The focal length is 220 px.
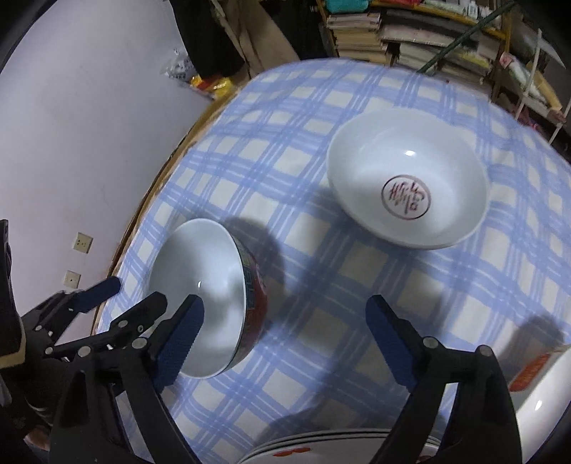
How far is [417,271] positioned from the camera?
0.451ft

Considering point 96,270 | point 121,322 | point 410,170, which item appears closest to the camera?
point 121,322

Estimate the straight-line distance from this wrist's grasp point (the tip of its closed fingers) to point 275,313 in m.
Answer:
0.04

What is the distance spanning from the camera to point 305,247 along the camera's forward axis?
0.551ft

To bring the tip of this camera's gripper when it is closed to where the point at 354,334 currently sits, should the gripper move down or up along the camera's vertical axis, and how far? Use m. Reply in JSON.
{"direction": "down", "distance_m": 0.033}

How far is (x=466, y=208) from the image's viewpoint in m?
0.11

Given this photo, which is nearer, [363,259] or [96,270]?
[363,259]

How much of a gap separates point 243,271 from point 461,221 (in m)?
0.14

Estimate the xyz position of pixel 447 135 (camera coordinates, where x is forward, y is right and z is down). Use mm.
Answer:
(118, 122, -76)

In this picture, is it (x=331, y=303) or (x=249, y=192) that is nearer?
(x=331, y=303)

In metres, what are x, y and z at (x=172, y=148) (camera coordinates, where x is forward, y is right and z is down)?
(0.923, -0.557, -0.437)

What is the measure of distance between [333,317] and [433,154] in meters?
0.15

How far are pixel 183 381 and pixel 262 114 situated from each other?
32.1 centimetres

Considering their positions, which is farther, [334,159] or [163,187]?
[163,187]

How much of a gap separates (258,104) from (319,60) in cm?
14.3

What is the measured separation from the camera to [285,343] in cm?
15.0

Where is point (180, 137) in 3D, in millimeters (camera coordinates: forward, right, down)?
(926, -521, -492)

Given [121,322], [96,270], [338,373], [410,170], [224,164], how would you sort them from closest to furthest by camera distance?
[121,322]
[338,373]
[410,170]
[224,164]
[96,270]

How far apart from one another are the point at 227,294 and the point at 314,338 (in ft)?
0.26

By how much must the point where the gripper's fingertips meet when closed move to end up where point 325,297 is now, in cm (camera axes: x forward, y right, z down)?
(2.3, 2.8, 0.7)

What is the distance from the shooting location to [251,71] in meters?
0.73

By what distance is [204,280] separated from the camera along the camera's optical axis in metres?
0.18

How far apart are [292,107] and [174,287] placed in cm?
23.5

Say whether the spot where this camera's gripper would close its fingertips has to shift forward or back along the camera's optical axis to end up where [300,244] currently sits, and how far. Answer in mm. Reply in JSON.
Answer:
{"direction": "forward", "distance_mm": 41}

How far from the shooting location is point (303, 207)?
0.590 feet

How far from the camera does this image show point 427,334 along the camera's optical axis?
120 millimetres

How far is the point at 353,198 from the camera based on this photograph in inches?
6.38
